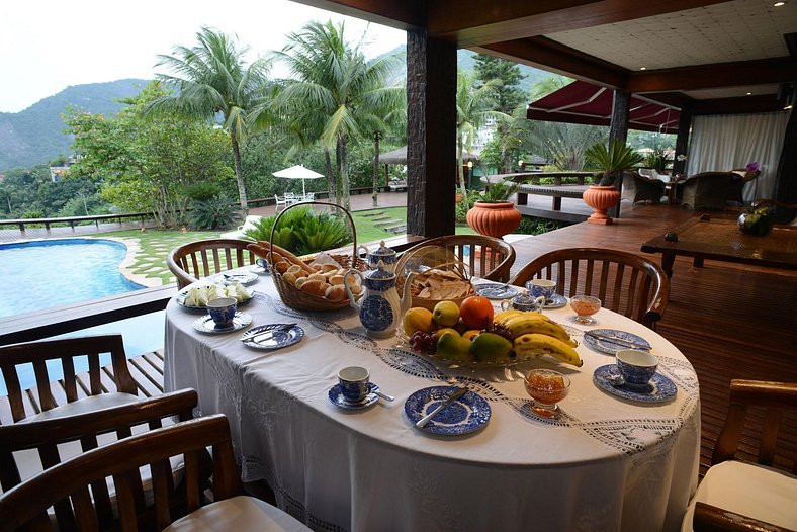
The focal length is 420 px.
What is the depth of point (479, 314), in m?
1.16
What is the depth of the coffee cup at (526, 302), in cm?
139.4
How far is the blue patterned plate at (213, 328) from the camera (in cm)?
139.6
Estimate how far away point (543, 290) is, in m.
1.52
